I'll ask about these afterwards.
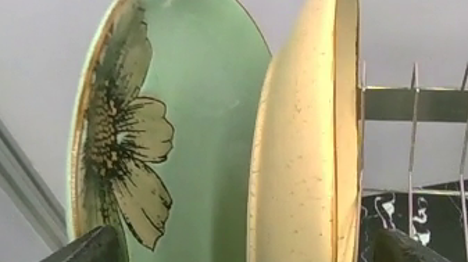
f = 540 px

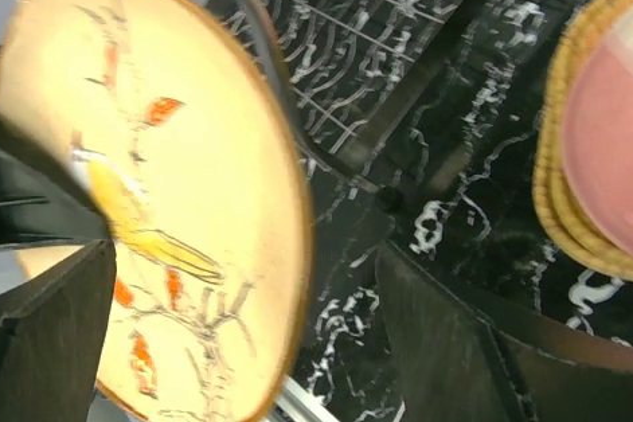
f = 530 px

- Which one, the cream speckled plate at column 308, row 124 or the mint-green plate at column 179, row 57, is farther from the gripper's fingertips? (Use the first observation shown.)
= mint-green plate
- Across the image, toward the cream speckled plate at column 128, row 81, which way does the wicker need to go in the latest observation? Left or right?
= left
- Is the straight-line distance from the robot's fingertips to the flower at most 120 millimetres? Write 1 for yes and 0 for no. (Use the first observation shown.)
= 1
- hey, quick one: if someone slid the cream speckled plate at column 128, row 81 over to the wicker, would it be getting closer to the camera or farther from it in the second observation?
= farther
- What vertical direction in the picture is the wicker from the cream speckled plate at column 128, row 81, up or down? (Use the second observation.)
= down
